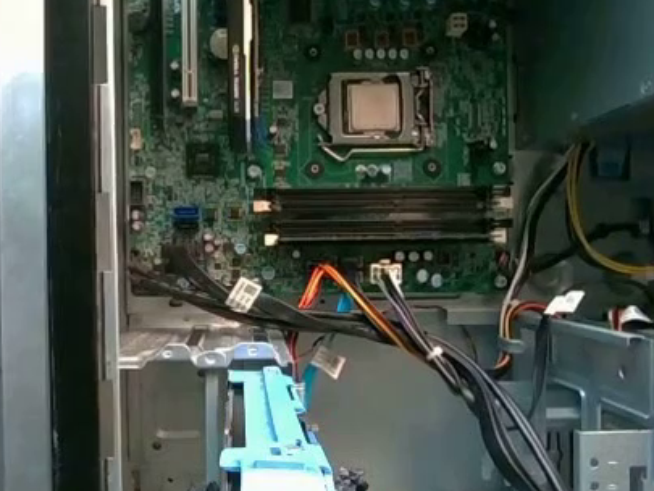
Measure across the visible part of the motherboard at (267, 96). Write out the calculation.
Actual span ≈ 24.4 cm
Edges: (127, 99), (508, 93)
Span in the image = √((508 - 127)² + (99 - 93)²) = 381 px
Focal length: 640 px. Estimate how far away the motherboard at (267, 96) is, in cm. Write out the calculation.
Depth = focal length · actual span / span in the image = 640 · 24.4 / 381 = 41.0 cm
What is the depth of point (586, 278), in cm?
41.5
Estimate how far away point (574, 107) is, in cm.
34.2
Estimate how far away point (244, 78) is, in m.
0.338
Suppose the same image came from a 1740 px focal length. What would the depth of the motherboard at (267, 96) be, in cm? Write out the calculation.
Depth = focal length · actual span / span in the image = 1740 · 24.4 / 381 = 111.4 cm
